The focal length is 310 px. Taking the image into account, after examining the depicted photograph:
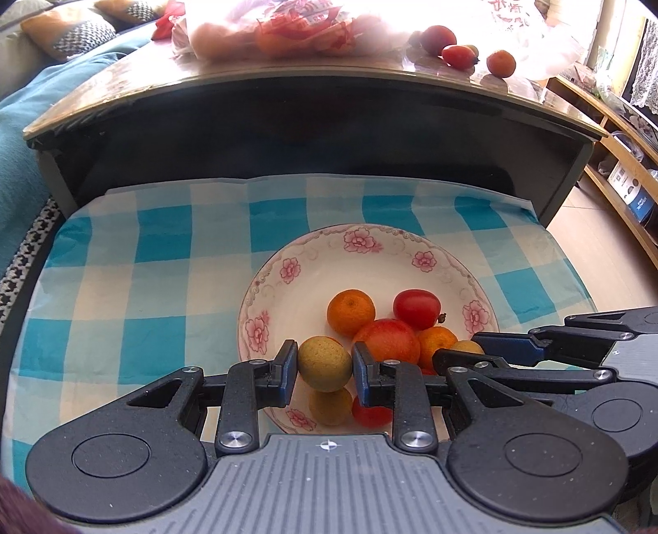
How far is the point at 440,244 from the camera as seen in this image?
0.289 m

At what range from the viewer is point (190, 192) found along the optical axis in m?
0.260

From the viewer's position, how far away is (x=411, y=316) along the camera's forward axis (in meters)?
0.211

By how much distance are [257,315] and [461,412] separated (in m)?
0.155

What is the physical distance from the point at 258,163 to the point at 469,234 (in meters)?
0.224

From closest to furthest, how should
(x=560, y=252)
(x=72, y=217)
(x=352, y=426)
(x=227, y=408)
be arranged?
(x=227, y=408), (x=352, y=426), (x=72, y=217), (x=560, y=252)

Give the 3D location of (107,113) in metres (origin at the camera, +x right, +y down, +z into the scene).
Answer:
(-0.167, -0.125, 0.162)

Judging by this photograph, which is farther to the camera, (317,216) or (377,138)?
(317,216)

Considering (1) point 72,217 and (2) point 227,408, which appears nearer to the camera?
(2) point 227,408

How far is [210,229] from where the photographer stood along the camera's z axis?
27.1 centimetres

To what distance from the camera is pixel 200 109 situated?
0.200m

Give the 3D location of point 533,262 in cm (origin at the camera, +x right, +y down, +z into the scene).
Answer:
(22.4, -1.8, 28.2)

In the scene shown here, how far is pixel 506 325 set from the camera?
24.0cm

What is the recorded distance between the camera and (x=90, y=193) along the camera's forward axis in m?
0.230

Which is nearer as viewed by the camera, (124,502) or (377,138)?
(124,502)

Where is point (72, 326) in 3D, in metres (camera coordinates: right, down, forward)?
(-0.220, 0.041, 0.193)

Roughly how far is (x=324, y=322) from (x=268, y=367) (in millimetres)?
115

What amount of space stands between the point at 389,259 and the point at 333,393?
12.9 cm

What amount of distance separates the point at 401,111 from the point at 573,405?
0.252m

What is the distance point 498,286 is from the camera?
0.264m

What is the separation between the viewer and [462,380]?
89mm

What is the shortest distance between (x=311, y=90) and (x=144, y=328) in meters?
0.228

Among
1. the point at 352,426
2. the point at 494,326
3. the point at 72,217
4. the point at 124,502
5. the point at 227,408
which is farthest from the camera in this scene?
the point at 72,217
